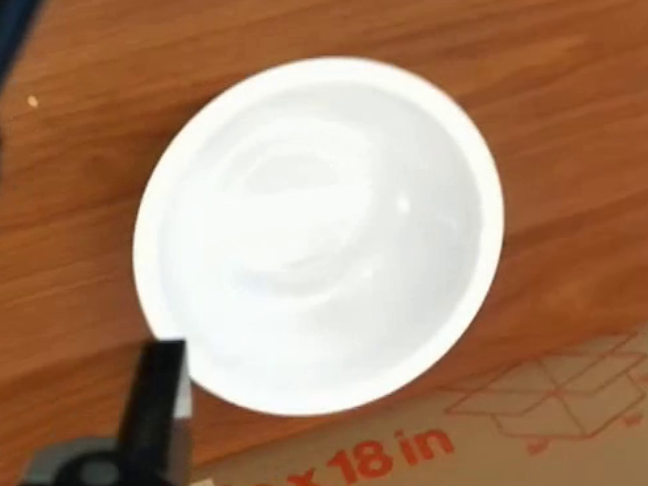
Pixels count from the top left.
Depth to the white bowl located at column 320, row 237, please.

I'd say 58.7 centimetres.

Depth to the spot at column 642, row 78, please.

I'd say 61.7 centimetres.

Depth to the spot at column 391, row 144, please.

I'd say 56.4 centimetres.

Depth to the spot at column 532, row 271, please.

I'd say 64.4 centimetres.

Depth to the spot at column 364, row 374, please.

I'd say 57.1 centimetres.

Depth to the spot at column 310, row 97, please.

I'd say 52.9 centimetres.

